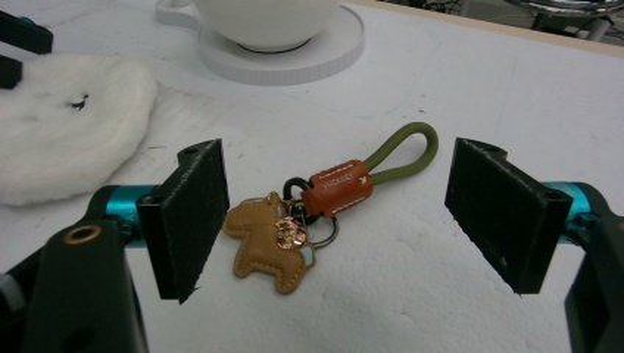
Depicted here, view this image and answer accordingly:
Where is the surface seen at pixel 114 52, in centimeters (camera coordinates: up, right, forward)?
(12.7, -20.3, 32.6)

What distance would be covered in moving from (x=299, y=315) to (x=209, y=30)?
28.9 cm

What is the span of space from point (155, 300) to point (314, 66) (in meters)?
0.209

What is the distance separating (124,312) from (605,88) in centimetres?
35.4

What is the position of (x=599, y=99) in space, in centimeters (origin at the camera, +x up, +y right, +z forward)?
(6.1, 22.8, 25.1)

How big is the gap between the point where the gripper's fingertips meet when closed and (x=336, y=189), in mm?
54

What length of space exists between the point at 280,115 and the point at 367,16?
201 mm

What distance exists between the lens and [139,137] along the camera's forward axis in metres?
0.222

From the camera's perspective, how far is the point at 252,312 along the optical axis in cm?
14.9

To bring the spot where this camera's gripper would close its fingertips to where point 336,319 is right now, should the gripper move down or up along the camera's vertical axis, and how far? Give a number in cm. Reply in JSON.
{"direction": "down", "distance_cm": 5.9}

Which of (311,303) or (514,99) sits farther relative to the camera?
(514,99)

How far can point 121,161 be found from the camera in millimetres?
209

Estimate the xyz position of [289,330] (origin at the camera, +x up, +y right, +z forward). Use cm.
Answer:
(-6.9, -1.0, 14.3)

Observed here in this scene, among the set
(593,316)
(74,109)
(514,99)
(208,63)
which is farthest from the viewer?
(208,63)

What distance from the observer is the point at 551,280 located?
0.155 meters

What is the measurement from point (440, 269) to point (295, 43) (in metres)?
0.219

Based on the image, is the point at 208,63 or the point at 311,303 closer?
the point at 311,303

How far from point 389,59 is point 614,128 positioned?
178mm

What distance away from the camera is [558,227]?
7.4 centimetres

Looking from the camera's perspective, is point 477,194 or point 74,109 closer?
point 477,194

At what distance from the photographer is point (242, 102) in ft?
0.856

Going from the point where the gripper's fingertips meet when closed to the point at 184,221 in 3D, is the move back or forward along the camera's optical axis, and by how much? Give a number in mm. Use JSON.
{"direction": "back", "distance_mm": 32}

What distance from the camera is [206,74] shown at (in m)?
0.292

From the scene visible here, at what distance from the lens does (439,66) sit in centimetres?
28.9

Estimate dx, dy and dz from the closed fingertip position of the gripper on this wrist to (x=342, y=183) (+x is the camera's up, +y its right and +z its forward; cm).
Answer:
(0.3, 0.7, 5.6)

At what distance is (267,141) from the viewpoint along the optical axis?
0.227m

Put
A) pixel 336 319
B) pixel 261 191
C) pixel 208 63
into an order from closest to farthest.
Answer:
pixel 336 319
pixel 261 191
pixel 208 63
